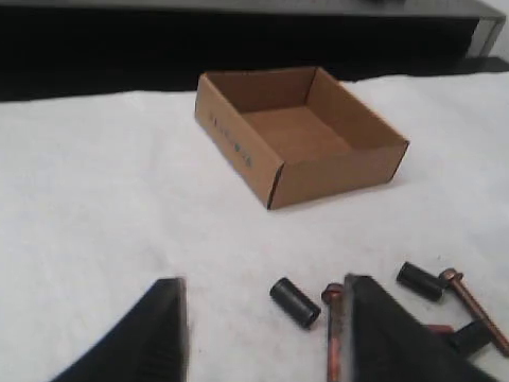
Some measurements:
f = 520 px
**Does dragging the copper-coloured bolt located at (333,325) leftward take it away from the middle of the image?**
No

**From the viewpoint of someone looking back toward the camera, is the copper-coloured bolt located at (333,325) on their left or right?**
Left

